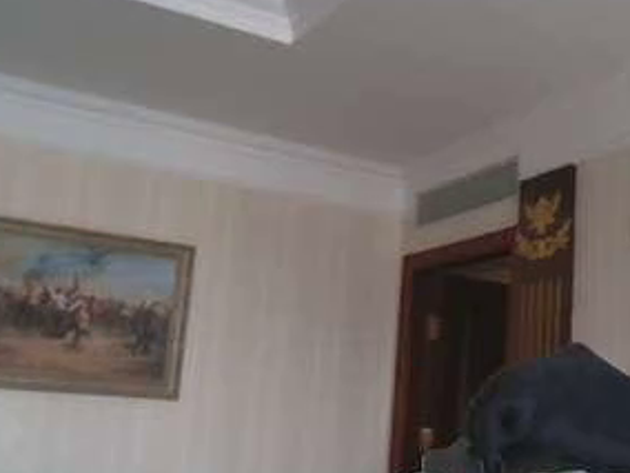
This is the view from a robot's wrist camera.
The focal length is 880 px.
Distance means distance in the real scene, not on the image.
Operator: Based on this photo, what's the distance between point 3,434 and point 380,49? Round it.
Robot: 186 cm
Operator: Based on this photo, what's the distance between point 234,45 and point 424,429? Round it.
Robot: 179 cm
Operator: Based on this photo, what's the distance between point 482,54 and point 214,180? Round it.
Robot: 135 cm
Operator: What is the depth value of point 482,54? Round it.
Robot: I'd say 277 cm.
